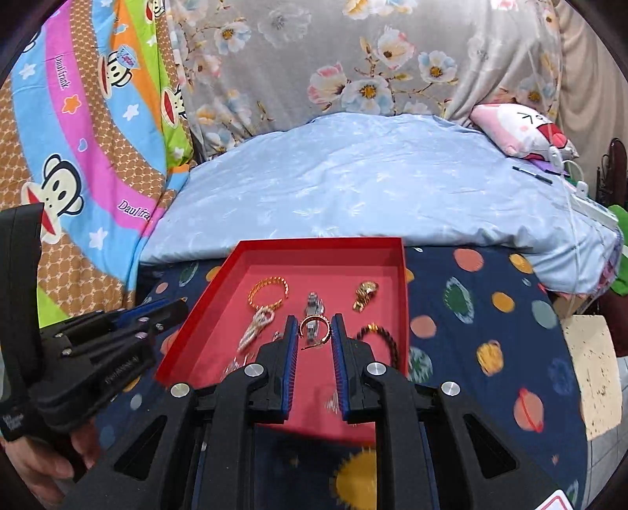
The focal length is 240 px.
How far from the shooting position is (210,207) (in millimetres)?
521

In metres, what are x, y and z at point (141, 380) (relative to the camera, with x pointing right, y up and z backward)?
(-0.241, -0.162, -0.244)

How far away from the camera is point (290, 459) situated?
0.165 meters

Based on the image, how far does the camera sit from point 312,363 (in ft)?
0.792

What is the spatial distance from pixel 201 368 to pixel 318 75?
1047mm

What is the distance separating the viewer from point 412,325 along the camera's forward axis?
252mm

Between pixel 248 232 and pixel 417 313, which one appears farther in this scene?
pixel 248 232

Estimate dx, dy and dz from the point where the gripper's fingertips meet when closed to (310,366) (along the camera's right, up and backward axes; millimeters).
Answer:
(-6, -71, -111)

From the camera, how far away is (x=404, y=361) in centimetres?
18.2

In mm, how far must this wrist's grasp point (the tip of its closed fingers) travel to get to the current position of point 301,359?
138

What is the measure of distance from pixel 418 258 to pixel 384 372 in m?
0.282

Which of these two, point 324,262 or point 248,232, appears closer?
point 324,262

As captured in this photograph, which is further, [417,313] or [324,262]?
[324,262]

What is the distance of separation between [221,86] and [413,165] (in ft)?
2.956

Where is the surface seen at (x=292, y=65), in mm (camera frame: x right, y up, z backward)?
(-94, 807, -743)

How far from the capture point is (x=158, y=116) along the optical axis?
64.7 centimetres

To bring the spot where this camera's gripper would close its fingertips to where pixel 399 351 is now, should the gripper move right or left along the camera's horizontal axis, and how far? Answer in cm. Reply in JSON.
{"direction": "right", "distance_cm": 8.3}

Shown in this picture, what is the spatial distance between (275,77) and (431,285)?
39.50 inches

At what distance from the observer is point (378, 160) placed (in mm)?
582

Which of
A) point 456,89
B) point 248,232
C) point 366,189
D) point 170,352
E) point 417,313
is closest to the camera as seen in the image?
point 170,352

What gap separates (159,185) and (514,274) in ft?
2.809

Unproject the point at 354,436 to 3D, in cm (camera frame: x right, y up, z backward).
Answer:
(3.5, -15.2, -17.4)

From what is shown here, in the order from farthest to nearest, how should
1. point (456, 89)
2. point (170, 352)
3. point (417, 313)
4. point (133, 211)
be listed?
point (456, 89)
point (133, 211)
point (417, 313)
point (170, 352)

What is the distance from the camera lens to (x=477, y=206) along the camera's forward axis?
0.357 meters

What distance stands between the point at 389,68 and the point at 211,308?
1026 mm

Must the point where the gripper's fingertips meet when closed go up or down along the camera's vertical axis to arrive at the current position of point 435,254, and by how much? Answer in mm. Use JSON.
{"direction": "up", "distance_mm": 51}

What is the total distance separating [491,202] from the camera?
0.360 m
